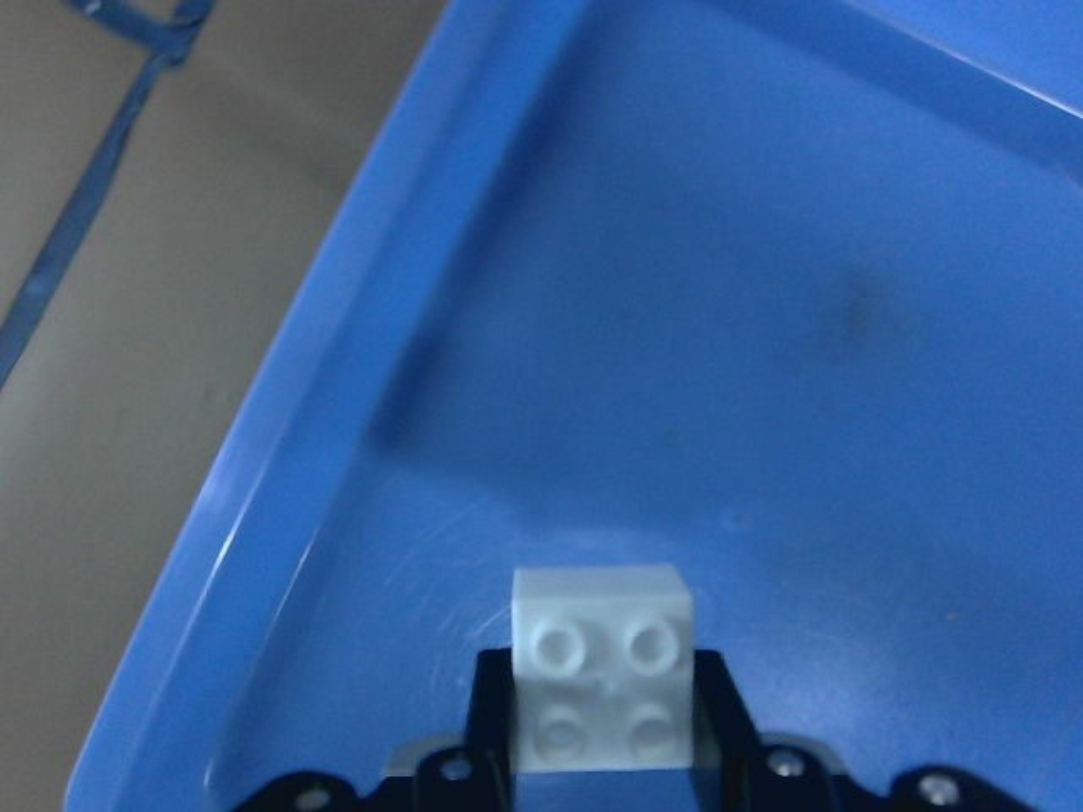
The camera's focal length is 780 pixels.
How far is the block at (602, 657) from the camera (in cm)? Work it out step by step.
Real size ≈ 3.4 cm
Opposite edges: (601, 568), (604, 769)
Size in pixels = √((604 − 601)² + (769 − 568)²) = 201 px
Depth = focal length × real size ÷ size in pixels = 780 × 3.4 ÷ 201 = 13.2 cm
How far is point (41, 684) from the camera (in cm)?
23.8
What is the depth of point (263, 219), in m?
0.23
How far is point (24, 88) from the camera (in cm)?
23.4
